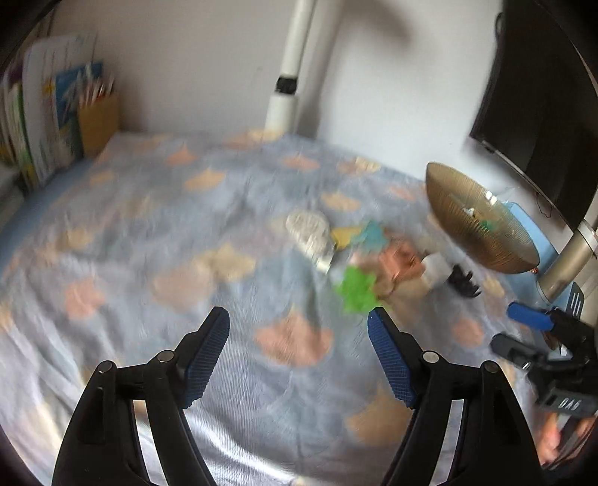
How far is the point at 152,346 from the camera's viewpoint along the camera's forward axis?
12.9 cm

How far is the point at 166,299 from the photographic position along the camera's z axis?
0.517 feet

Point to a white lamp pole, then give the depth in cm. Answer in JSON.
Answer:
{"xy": [290, 64], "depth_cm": 25.2}

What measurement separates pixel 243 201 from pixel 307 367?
0.612 ft

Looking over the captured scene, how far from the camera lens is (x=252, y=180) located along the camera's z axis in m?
0.271

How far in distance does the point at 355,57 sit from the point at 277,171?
0.880 ft

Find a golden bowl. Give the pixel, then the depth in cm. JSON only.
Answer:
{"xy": [482, 239], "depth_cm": 21.3}

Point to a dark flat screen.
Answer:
(538,112)

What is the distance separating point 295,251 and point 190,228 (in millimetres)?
109

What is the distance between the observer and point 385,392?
0.137 meters

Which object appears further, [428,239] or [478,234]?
[428,239]

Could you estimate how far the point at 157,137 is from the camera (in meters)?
0.322

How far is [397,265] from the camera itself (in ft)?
0.686

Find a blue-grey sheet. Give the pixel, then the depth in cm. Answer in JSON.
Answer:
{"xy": [157, 232], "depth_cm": 20.2}

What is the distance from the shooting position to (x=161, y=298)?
15.7 cm

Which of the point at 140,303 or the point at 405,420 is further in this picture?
the point at 140,303

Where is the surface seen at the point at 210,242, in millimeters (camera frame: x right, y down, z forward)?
(-81, -7, 207)

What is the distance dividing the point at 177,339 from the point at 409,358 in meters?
0.145

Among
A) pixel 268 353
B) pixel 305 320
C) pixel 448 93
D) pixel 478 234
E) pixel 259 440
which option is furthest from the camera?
pixel 448 93

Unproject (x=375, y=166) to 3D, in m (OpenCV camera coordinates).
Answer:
(0.145, -0.154, 0.387)

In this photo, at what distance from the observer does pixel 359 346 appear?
16.3 cm
